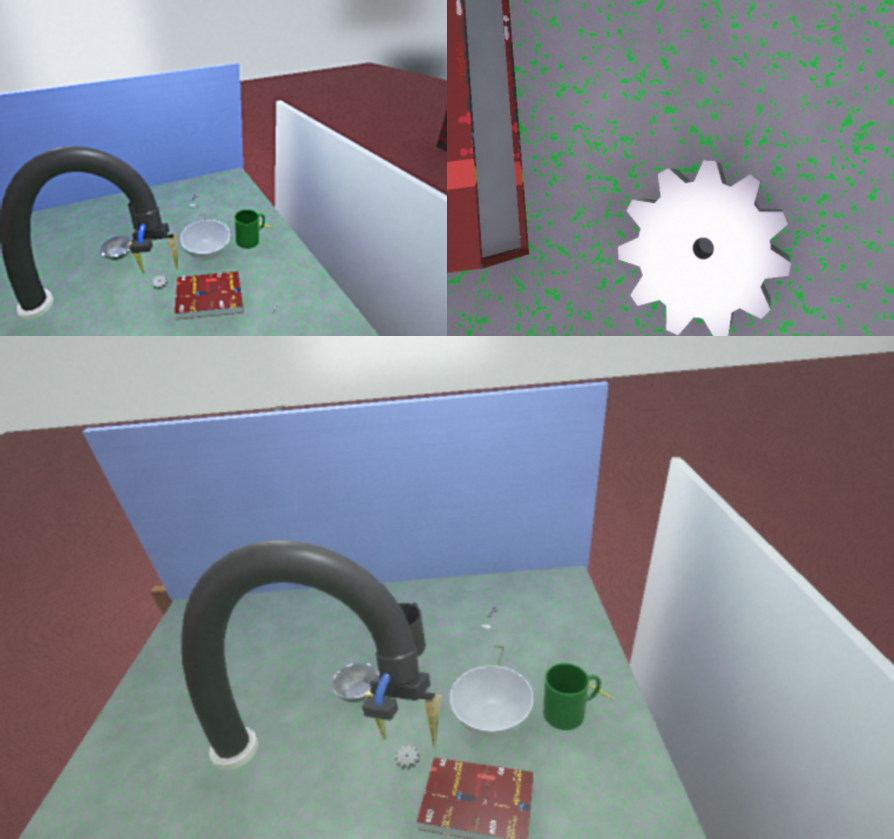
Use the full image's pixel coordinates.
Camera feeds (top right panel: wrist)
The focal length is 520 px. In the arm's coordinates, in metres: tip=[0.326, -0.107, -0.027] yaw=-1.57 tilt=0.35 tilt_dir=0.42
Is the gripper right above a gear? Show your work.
Gear: pixel (692, 267)
Going straight down, the gripper lands at: (680, 272)
Gap right in the image ≈ 0.004 m
Gap up in the image ≈ 0.002 m
Image right, in the arm's axes = (cos(yaw), sin(yaw)) = (cos(-1.57), sin(-1.57)) = (0.001, -1.000)
Image up, in the arm's axes = (-sin(yaw), cos(yaw)) = (1.000, 0.001)
Move = gap right × image right + gap up × image up = 0.004 × (0.001, -1.000) + 0.002 × (1.000, 0.001) = (0.002, -0.004) m
Goal = tip + move = (0.326, -0.107) + (0.002, -0.004) = (0.328, -0.111) m
Distance to move = √(0.002² + (-0.004)²) = 0.004 m
Lined up (within 0.02 m)? 0.004 < 0.02, so yes
